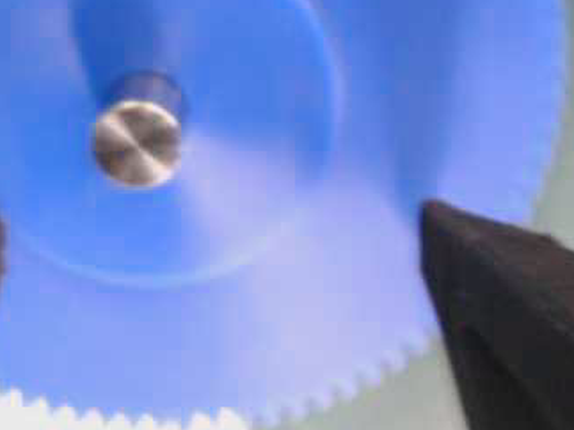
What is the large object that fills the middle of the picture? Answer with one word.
Gear
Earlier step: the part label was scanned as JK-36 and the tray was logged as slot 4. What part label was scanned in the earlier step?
The scanned part label was JK-36.
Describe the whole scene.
A large blue gear fills most of this blurry close-up, with a round metal shaft end sticking up from it at the upper left. A dark gripper finger reaches in from the right, and a sliver of another dark shape shows at the left edge. A plain greyish-green surface is visible behind the gear, and its teeth look bright white at the lower left.
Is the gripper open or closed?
The gripper is open, with its dark fingers wide apart.
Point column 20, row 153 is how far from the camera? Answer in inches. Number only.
6.1
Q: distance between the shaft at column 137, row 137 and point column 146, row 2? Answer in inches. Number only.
0.8
